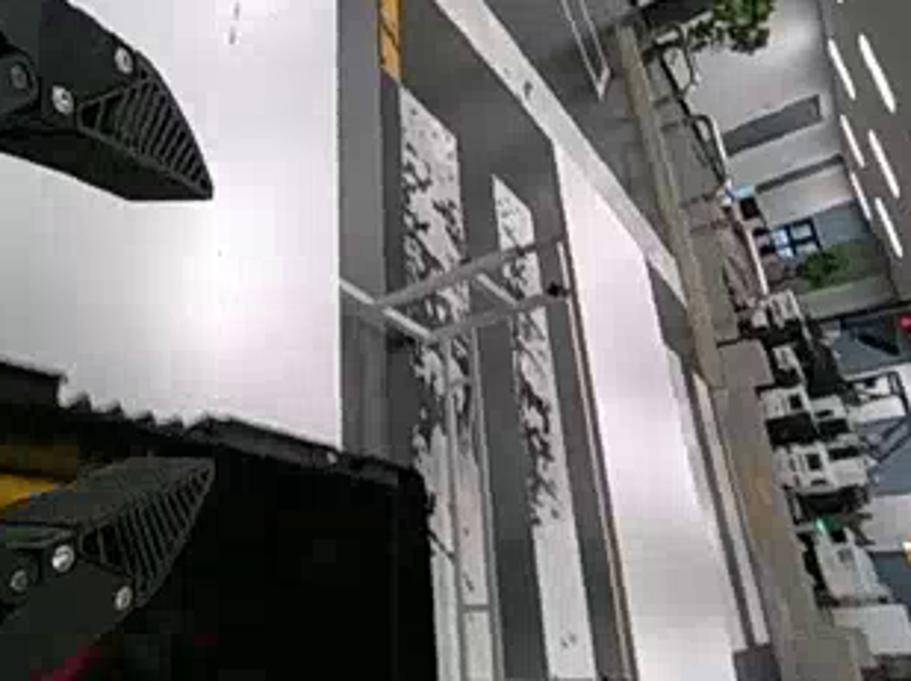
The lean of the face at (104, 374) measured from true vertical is 90°.
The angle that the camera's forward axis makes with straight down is 62°.
